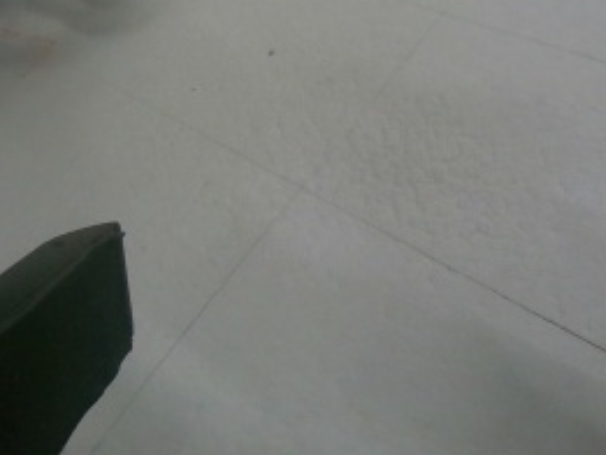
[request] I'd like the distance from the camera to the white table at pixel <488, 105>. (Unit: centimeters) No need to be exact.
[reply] 17 centimeters, roughly.
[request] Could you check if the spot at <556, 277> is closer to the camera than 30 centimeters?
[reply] Yes
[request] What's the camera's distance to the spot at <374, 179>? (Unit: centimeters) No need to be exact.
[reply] 16 centimeters or so.
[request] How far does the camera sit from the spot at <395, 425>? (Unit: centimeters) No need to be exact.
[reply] Looks like 13 centimeters.
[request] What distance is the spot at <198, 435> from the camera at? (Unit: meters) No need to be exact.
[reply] It's 0.14 meters away.
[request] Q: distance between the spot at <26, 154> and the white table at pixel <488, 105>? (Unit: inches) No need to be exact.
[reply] 7 inches
